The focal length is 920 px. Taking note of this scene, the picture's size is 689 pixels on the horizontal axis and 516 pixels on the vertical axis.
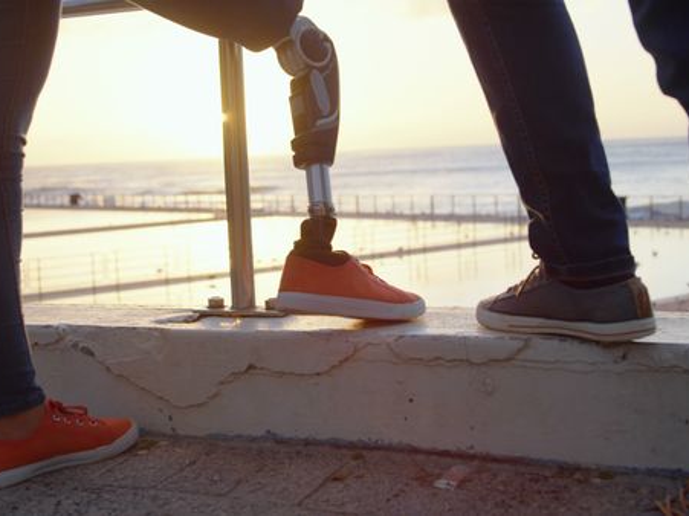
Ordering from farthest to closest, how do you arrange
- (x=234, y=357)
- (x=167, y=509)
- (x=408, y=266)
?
(x=408, y=266), (x=234, y=357), (x=167, y=509)

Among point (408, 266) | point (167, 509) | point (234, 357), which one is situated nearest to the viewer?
point (167, 509)

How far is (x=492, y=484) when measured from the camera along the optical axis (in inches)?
50.8

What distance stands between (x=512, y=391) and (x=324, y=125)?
0.49 meters

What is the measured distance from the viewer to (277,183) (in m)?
32.9

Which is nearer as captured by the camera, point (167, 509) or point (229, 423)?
point (167, 509)

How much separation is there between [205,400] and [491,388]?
48 cm

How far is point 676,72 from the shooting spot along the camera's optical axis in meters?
0.99

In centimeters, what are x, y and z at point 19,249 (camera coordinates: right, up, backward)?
(-48, 1, -133)

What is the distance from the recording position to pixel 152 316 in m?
1.70

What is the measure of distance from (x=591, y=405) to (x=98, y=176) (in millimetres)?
50839

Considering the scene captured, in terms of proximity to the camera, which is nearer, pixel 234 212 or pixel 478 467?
pixel 478 467

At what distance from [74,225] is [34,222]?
1.19 m

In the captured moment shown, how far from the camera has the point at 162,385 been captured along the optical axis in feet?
5.14

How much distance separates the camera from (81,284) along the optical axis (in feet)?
29.7

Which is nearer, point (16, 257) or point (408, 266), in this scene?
point (16, 257)

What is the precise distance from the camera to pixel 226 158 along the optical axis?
5.59ft

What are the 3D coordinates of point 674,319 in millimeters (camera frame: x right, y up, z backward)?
(516, -97, -1453)

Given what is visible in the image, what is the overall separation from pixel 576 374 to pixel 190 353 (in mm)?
632

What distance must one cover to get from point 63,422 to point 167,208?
20161mm

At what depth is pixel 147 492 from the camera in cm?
131

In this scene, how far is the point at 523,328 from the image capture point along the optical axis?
135cm

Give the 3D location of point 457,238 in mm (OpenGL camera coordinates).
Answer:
(1708, 289, -13951)
